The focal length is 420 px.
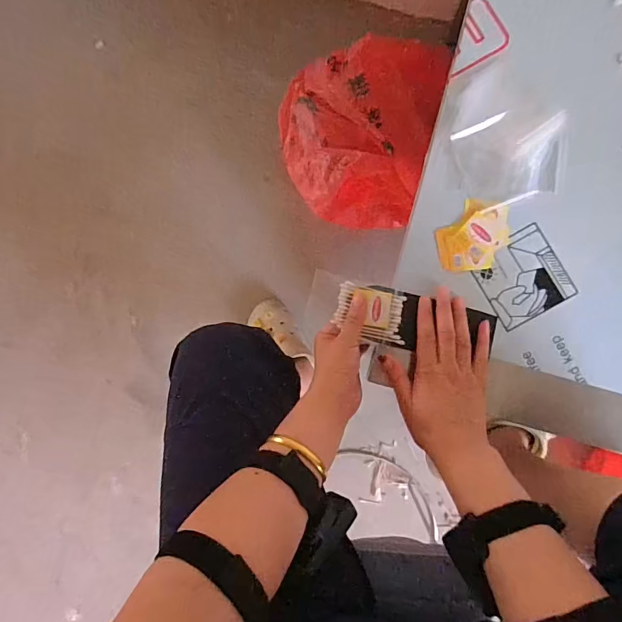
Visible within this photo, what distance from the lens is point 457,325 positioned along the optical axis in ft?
1.476

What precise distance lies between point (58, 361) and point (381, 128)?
2.762 feet

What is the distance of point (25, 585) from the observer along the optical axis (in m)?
0.922

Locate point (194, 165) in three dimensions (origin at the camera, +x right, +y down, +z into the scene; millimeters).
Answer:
(-274, -341, 977)

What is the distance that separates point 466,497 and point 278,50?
939mm

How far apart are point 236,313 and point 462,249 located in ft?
2.021

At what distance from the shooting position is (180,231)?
0.984 metres

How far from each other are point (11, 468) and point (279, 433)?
35.64 inches

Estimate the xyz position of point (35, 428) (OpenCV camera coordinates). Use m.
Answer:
(-0.632, 0.269, 0.955)

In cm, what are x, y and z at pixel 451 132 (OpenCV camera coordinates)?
(15.6, -19.9, 46.5)

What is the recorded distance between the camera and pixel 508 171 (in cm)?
47.1

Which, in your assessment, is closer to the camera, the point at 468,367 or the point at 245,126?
the point at 468,367

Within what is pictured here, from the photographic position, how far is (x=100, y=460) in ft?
2.974

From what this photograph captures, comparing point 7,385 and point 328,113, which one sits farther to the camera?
point 7,385

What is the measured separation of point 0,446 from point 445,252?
41.84 inches

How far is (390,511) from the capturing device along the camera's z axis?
0.885 m

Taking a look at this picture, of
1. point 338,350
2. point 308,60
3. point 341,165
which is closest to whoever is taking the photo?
point 338,350

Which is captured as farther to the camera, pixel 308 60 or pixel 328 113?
pixel 308 60

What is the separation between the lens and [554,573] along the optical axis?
0.296 meters

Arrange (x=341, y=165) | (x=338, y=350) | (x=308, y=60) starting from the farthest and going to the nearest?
(x=308, y=60), (x=341, y=165), (x=338, y=350)

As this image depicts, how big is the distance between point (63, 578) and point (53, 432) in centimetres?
30.5

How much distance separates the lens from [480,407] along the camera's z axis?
421 millimetres

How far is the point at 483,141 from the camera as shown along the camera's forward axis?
46.8 centimetres
